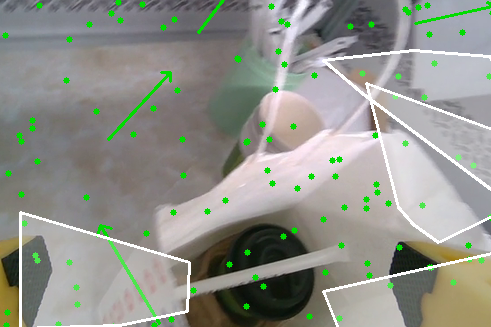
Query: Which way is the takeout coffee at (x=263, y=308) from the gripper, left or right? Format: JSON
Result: {"result": "right"}
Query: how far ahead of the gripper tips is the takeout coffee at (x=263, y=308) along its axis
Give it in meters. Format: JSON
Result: {"result_m": 0.137}
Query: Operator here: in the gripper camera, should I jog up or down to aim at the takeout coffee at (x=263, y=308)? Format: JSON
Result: {"result": "down"}
